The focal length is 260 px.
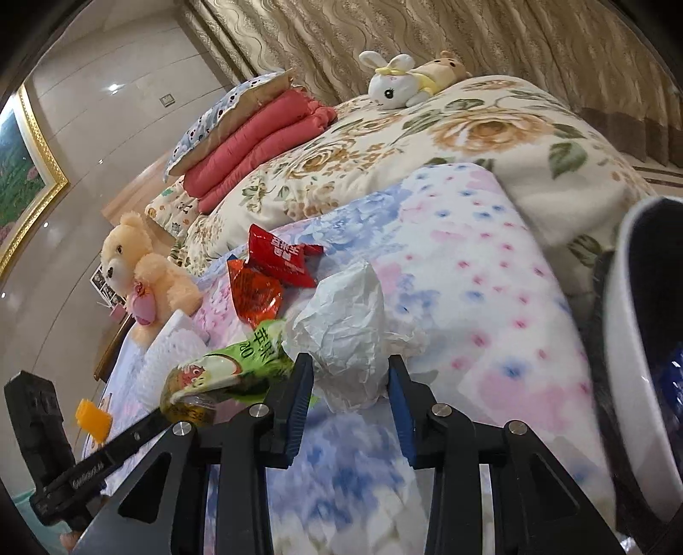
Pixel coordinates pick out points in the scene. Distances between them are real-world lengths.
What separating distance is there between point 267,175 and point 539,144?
61.8cm

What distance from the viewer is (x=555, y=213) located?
0.738ft

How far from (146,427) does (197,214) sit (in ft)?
3.684

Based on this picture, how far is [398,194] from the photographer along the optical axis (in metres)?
0.289

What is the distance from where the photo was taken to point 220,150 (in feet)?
2.395

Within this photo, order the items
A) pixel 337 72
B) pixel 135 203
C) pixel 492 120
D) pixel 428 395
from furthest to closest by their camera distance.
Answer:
pixel 337 72 → pixel 135 203 → pixel 492 120 → pixel 428 395

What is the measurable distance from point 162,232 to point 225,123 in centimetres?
61.8

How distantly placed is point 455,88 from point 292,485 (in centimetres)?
74.7

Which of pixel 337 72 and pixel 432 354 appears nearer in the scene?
pixel 432 354

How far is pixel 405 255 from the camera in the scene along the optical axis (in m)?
0.211

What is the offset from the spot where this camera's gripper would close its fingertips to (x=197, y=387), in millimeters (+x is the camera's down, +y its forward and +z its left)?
(25, 13, 98)

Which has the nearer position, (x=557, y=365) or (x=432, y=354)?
(x=557, y=365)

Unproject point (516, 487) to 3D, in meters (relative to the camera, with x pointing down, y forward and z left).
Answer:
(0.048, 0.041, -0.042)

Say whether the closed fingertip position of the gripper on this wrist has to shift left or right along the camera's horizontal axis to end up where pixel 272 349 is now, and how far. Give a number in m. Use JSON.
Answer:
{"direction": "left", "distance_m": 0.052}

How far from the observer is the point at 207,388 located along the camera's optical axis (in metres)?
0.143

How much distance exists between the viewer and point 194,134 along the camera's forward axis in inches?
26.74

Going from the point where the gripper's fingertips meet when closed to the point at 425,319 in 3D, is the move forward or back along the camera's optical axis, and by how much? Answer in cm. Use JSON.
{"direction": "forward", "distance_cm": 3.1}

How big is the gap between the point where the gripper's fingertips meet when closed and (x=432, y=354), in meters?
0.049

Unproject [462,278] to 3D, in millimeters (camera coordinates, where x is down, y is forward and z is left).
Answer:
(-10, 167, -78)

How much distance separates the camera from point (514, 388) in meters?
0.103

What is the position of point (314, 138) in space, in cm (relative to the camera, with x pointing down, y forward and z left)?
(-44.7, 66.6, 9.4)

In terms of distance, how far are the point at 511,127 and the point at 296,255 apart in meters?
0.323

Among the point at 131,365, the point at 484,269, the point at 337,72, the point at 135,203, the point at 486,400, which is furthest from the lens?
the point at 337,72

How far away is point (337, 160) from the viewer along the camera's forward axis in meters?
0.455

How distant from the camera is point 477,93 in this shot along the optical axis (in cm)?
36.0

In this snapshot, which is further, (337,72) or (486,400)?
(337,72)

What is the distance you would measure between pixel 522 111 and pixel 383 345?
1.361 feet
